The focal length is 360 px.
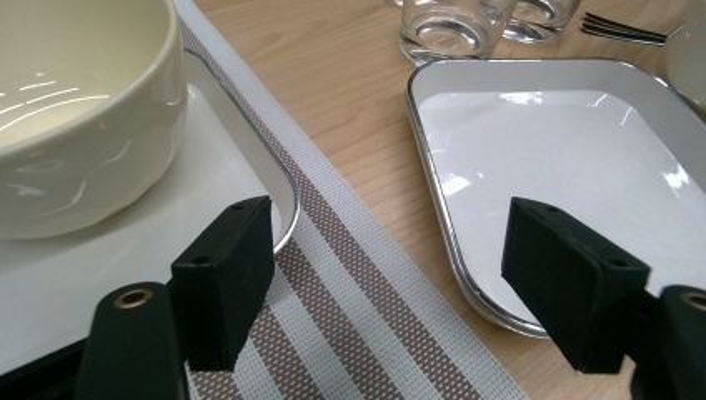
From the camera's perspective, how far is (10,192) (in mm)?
101

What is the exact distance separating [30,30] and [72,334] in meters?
0.131

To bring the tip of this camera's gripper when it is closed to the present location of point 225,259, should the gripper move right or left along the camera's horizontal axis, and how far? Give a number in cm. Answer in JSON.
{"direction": "left", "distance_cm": 3.4}

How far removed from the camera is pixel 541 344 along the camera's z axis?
0.139m

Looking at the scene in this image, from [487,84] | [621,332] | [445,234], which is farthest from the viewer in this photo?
[487,84]

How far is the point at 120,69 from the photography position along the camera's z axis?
17.2 centimetres

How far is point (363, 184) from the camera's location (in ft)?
0.581

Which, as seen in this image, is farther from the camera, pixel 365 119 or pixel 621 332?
pixel 365 119

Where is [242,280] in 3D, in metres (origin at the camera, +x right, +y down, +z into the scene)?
(-0.024, 0.017, 0.076)

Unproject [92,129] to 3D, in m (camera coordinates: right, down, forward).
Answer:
(-0.072, -0.020, 0.099)

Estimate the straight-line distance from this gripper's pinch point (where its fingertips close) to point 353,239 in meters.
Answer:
0.048

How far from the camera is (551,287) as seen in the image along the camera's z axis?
0.077 meters

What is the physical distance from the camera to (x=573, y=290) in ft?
0.231

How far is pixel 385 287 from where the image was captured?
14.8 centimetres

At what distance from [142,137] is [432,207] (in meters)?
0.122

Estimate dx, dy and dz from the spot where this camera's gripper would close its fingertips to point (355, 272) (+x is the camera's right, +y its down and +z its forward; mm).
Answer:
(-9, 22, 37)

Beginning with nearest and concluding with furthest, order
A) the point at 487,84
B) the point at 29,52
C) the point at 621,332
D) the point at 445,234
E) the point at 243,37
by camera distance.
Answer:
the point at 621,332, the point at 445,234, the point at 29,52, the point at 487,84, the point at 243,37

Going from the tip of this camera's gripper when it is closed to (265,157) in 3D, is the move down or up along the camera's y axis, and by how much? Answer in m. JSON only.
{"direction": "up", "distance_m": 0.027}

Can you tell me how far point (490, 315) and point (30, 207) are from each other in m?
0.152

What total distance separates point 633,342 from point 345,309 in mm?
95

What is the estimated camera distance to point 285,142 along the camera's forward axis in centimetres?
18.9

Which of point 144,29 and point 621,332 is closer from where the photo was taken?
point 621,332

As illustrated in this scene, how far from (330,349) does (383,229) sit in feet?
0.185

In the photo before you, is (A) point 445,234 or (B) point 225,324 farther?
(A) point 445,234

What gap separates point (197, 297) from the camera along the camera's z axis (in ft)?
0.218

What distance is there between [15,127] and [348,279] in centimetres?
17.2

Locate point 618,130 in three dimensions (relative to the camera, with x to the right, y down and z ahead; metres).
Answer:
(0.152, -0.041, 0.206)
